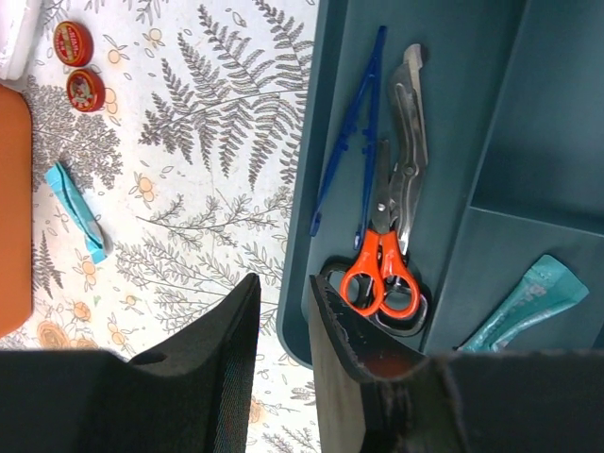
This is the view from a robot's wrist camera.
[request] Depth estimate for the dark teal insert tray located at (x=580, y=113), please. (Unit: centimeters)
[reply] Around 17.4 centimeters.
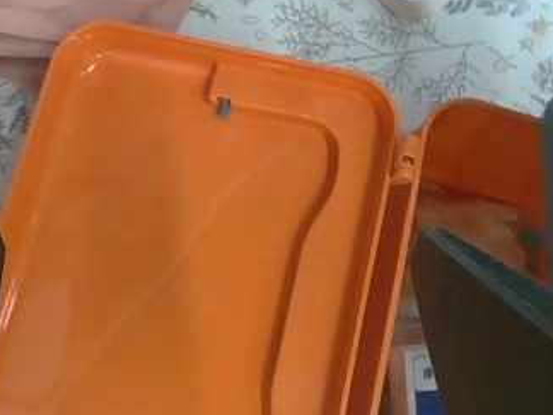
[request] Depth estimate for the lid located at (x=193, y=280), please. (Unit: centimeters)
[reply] Around 32.6 centimeters.
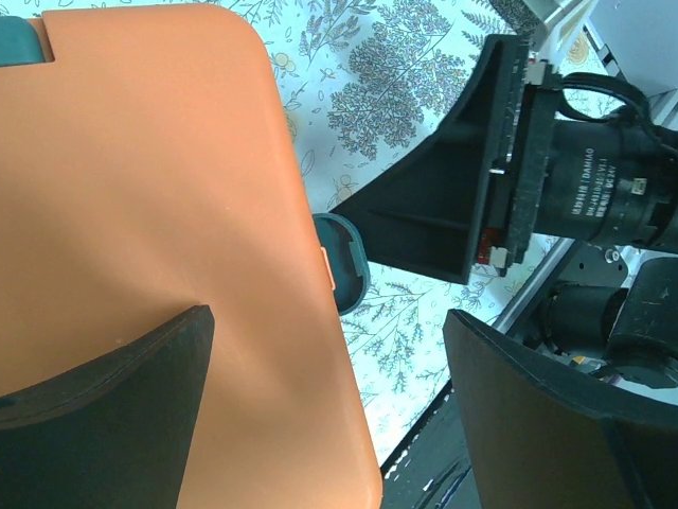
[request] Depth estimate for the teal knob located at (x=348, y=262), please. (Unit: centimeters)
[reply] Around 22.4 centimeters.
